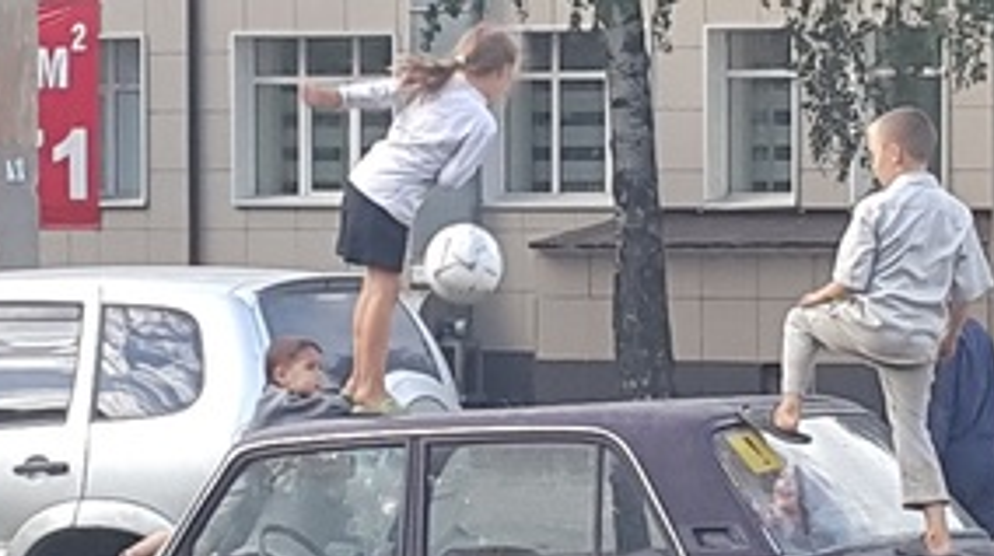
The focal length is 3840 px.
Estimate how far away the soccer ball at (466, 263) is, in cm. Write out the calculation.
Edge pixels: (419, 266), (505, 266)
True size ~ 30.4 cm
Size in the image = 505 - 419 = 86 px
Distance from the camera = focal length * true size / size in the image = 3840 * 30.4 / 86 = 1357.4 cm
